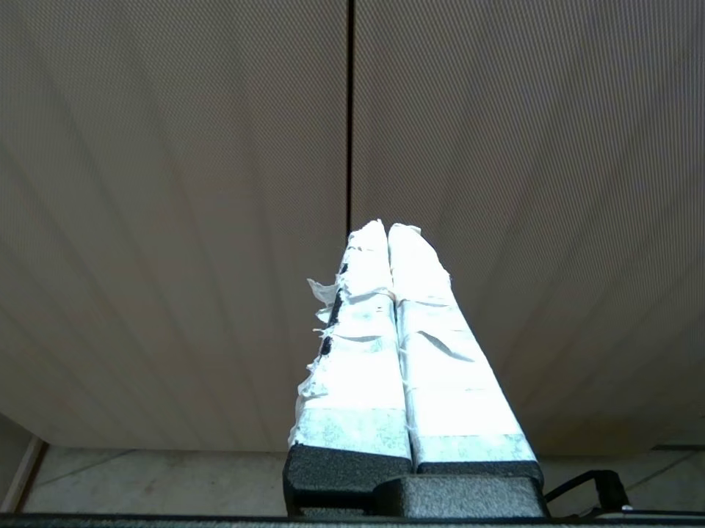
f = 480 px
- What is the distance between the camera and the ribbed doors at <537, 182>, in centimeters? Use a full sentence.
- The ribbed doors at <537, 182> lies at roughly 27.2cm from the camera.
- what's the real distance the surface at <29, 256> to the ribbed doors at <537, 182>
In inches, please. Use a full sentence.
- distance from the surface at <29, 256> to the ribbed doors at <537, 182> is roughly 13.4in
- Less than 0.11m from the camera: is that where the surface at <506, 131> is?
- No.
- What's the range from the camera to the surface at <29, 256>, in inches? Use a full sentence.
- The estimated depth of the surface at <29, 256> from the camera is 13.1in.
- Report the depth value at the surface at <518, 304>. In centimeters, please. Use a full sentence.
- Relative to the camera, the surface at <518, 304> sits at a depth of 37.1cm.
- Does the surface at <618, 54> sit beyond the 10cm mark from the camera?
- Yes.
